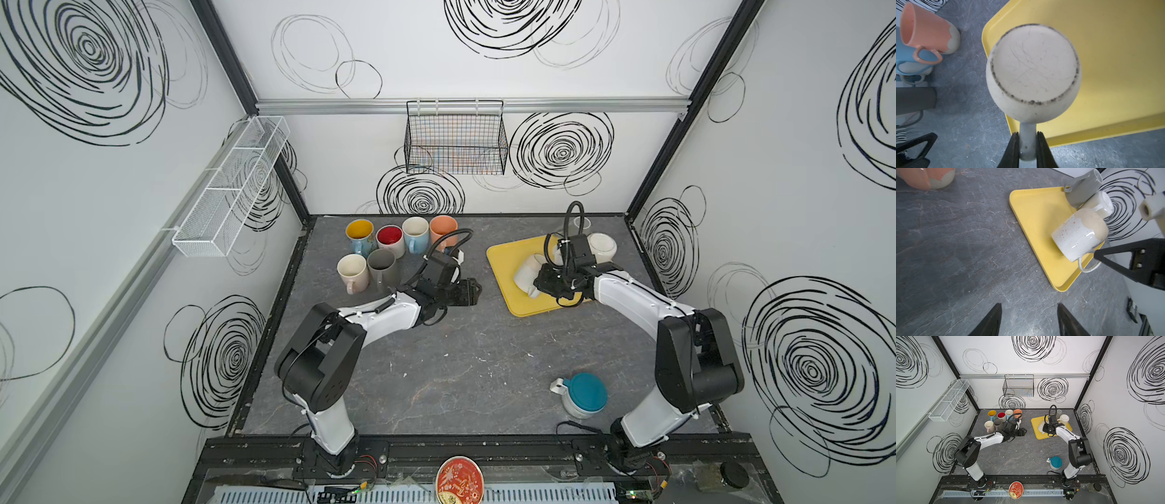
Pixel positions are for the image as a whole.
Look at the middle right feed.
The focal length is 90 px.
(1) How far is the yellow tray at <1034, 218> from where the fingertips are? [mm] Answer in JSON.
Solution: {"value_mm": 219}
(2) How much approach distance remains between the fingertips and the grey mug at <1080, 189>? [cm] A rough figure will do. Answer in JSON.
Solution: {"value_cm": 33}
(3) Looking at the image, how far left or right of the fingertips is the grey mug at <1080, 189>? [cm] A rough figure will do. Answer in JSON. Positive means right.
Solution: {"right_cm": 19}
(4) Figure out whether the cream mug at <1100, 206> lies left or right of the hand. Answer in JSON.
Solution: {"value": "right"}
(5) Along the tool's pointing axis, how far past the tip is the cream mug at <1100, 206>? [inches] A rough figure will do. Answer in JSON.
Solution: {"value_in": 11}
